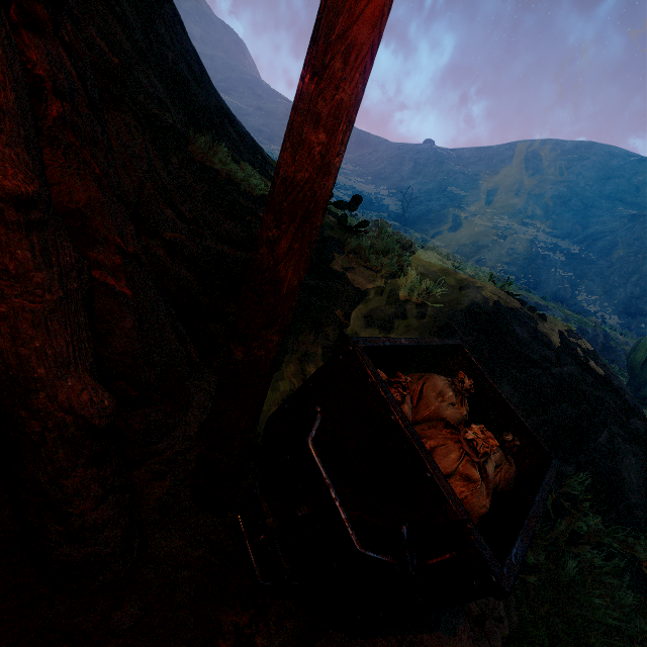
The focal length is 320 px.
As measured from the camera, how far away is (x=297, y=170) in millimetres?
1333

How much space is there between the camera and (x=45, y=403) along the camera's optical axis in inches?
49.3

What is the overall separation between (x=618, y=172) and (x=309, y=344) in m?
88.7

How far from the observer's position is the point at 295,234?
142 cm

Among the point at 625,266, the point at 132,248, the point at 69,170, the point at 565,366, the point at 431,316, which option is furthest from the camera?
the point at 625,266

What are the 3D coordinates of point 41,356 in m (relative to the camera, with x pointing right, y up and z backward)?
(-1.07, -0.12, -1.23)

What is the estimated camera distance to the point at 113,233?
66.7 inches

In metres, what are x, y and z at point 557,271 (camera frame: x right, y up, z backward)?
(29.95, 6.66, -41.41)

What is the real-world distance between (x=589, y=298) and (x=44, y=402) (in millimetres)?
48671

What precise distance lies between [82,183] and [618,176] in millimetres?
88852

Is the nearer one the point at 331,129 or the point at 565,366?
the point at 331,129

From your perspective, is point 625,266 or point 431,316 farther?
point 625,266

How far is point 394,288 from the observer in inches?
151

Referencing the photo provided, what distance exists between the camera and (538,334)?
4.54 m

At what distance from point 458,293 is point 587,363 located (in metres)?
2.57

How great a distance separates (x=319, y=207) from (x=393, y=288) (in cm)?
259

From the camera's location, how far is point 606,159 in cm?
6662

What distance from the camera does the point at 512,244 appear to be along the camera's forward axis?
46.2m

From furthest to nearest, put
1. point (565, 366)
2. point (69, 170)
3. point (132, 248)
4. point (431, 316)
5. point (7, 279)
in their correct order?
point (565, 366) → point (431, 316) → point (132, 248) → point (69, 170) → point (7, 279)

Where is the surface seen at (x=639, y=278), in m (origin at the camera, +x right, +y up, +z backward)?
(37.96, 5.41, -38.88)

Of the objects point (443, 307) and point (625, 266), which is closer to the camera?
point (443, 307)

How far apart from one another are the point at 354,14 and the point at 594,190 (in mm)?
82195

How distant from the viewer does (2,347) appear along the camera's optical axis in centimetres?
117
